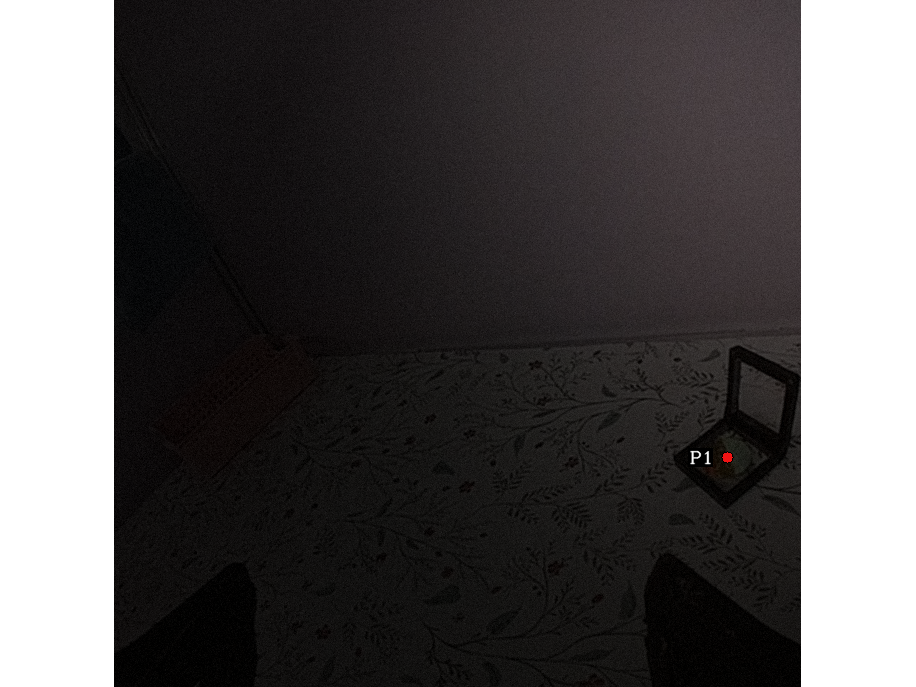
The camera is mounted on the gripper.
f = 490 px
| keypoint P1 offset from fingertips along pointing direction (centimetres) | 20.5 |
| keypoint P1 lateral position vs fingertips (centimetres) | 22.7 right |
